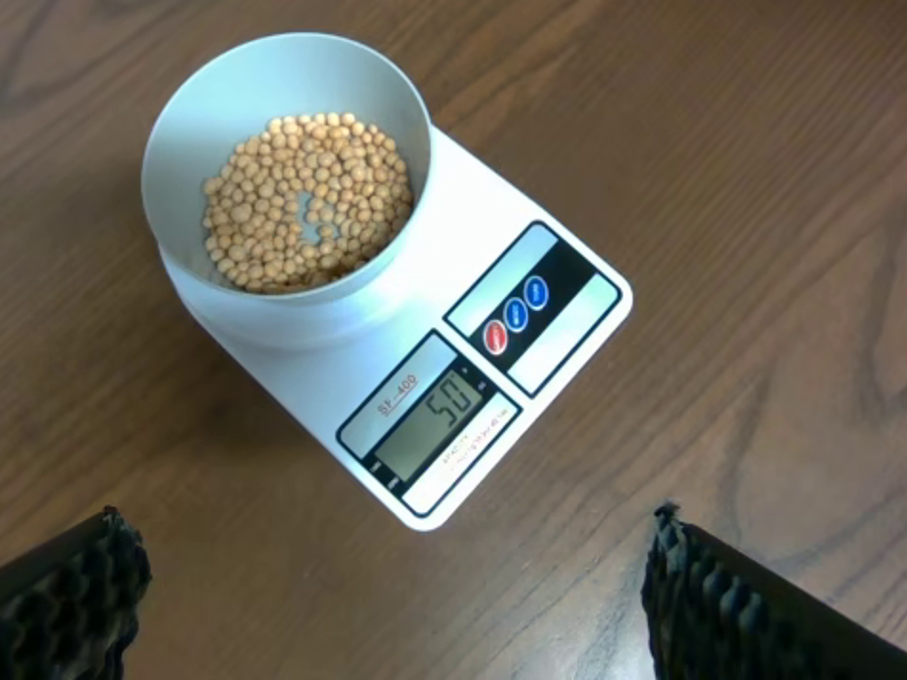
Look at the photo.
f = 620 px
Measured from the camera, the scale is 11.8 inches away.
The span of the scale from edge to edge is 6.0 inches.
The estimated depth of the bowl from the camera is 10.6 inches.
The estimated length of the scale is 8.5 inches.
